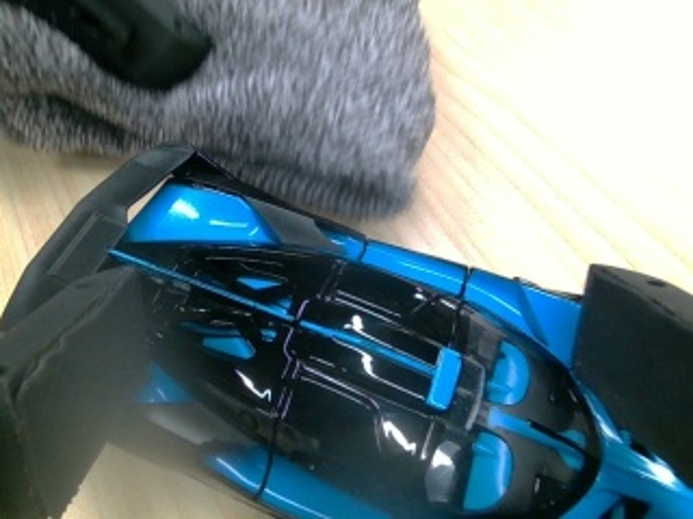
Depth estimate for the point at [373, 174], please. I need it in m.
0.13 metres
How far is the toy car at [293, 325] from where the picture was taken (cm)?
9 centimetres
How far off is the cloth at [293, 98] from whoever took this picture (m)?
0.12 metres
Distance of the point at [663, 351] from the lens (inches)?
3 inches
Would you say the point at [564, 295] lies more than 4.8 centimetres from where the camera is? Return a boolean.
True
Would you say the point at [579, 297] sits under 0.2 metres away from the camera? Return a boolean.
True
